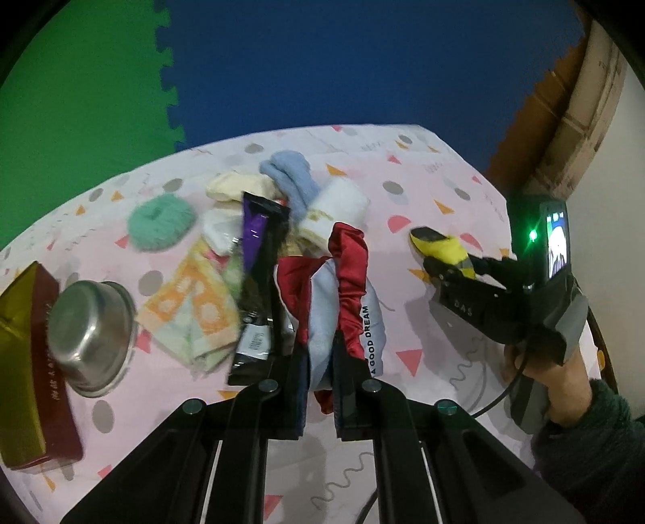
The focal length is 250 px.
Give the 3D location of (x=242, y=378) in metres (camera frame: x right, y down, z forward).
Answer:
(-0.052, 0.069, 0.148)

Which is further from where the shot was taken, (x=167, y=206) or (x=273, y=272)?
(x=167, y=206)

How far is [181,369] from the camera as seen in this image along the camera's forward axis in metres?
0.174

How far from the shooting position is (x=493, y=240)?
1.013 ft

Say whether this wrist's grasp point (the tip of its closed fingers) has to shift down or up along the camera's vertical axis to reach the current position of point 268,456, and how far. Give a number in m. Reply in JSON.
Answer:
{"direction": "down", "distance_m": 0.102}

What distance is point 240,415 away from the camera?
61mm

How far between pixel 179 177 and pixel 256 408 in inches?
13.92

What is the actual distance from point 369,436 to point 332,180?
21.7 centimetres

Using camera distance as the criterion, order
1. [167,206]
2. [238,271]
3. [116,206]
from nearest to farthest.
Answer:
1. [238,271]
2. [167,206]
3. [116,206]

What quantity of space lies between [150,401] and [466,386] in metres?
0.284

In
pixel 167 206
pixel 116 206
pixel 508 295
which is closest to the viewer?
pixel 508 295

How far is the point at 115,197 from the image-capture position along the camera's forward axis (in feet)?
0.897

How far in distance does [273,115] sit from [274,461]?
486 mm

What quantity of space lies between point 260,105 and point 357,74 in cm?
19.5

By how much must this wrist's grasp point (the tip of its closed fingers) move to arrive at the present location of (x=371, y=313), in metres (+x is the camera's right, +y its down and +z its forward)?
(0.030, -0.011, 0.015)

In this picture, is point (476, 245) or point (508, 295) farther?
point (476, 245)

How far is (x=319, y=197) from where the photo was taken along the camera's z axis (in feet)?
0.725

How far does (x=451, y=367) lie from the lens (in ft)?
0.653

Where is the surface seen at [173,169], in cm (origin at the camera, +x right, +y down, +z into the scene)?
(-22.9, -16.4, 31.3)

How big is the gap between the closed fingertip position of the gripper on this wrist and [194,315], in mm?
107

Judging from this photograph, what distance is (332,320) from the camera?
11.5 centimetres

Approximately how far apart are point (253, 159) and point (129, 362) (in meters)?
0.314

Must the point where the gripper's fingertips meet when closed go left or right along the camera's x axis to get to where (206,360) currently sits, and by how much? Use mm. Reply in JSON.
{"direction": "left", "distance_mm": 87}

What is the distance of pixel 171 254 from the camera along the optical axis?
234 millimetres

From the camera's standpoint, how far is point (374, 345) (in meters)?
0.139

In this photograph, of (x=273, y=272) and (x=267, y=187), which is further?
(x=267, y=187)

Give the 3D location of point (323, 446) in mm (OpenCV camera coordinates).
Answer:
(2, 130, 156)
